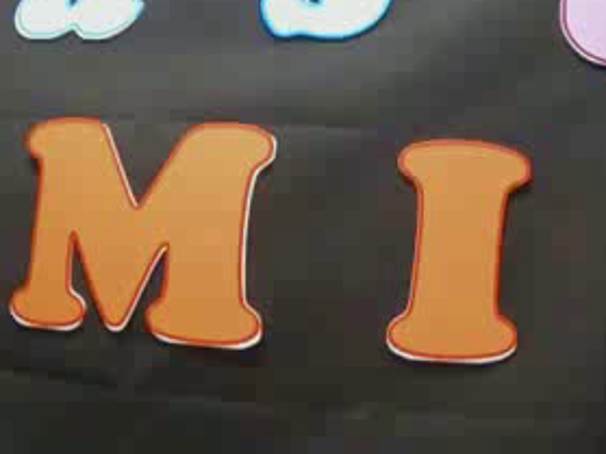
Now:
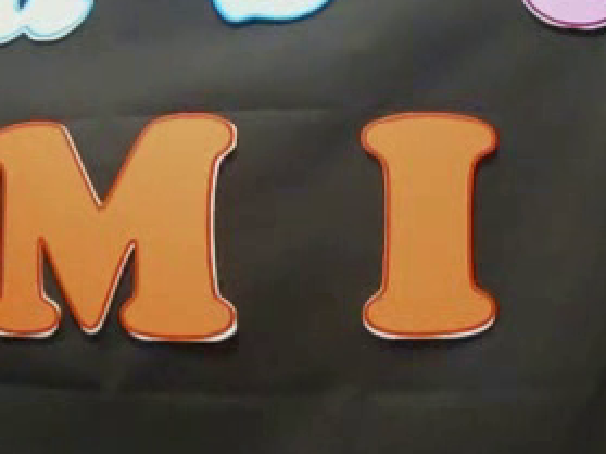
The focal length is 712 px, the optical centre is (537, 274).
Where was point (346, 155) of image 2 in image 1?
[382, 176]
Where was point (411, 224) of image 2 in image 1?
[441, 249]
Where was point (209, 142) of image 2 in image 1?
[249, 152]
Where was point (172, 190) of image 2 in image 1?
[208, 196]
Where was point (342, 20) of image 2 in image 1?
[387, 43]
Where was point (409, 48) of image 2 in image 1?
[451, 76]
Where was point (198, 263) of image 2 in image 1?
[228, 271]
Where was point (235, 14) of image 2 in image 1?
[283, 28]
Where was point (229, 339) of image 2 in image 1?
[252, 348]
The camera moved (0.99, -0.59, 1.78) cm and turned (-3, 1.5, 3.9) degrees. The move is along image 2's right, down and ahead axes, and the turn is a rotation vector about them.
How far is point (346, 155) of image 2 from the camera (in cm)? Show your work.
In image 1: (382, 176)
Lens distortion: too large to triangulate
Depth by eye ≈ 100.9 cm
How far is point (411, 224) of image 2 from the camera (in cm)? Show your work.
In image 1: (441, 249)
Lens distortion: too large to triangulate
Depth by eye ≈ 102.4 cm
